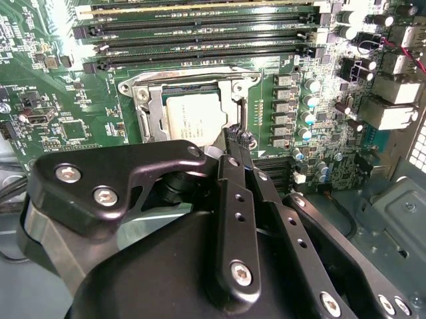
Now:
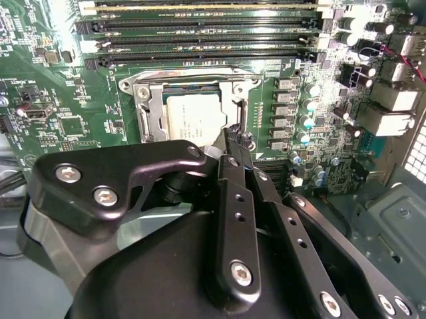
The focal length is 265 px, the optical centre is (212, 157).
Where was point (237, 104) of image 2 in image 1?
[237, 102]
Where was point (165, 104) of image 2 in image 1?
[165, 104]
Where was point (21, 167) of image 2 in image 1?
[26, 172]
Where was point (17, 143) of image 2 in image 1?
[21, 148]
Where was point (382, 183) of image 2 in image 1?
[387, 177]
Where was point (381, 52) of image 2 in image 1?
[381, 45]
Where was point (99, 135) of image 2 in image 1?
[101, 138]
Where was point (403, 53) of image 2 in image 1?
[403, 45]
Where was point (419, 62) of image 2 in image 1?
[421, 54]
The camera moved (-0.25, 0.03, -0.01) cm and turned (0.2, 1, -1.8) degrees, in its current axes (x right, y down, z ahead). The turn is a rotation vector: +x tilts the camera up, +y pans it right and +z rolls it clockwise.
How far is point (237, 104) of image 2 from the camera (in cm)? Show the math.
Match in image 1: (237, 102)
Lens distortion: small
Corrected for the turn = (237, 102) rotated by (-0.2, -1, 1.8) degrees = (234, 104)
Parallax in x = 234 - 237 = -3 px, too small to triangulate
Depth ~ 20.0 cm
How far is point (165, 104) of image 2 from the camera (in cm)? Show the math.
Match in image 1: (165, 104)
Lens distortion: small
Corrected for the turn = (165, 104) rotated by (-0.2, -1, 1.8) degrees = (162, 103)
Parallax in x = 162 - 165 = -3 px, too small to triangulate
Depth ~ 19.2 cm
